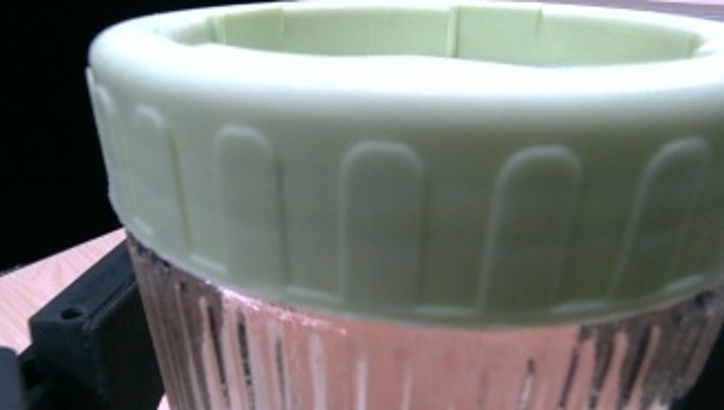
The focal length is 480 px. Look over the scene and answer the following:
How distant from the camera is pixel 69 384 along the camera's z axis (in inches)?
2.55

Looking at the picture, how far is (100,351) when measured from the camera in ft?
0.207

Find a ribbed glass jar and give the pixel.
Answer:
[415,408]

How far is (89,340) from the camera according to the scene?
2.44 inches

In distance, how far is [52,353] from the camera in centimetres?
6.3

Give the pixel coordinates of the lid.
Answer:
(437, 165)

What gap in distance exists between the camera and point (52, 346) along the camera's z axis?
2.47 inches

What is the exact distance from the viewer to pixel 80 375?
64 millimetres

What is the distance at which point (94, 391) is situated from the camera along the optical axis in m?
0.065
